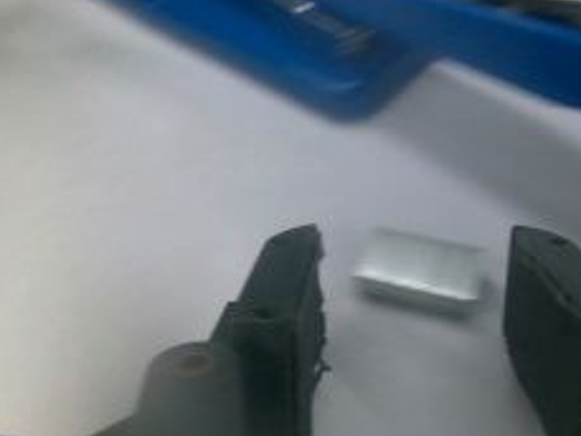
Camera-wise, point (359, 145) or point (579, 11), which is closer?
Point (579, 11)

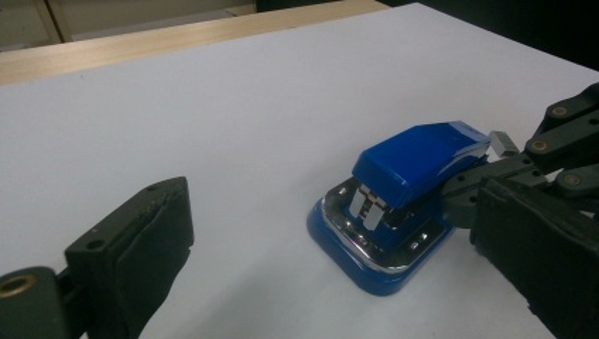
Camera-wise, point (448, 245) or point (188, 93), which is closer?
Point (448, 245)

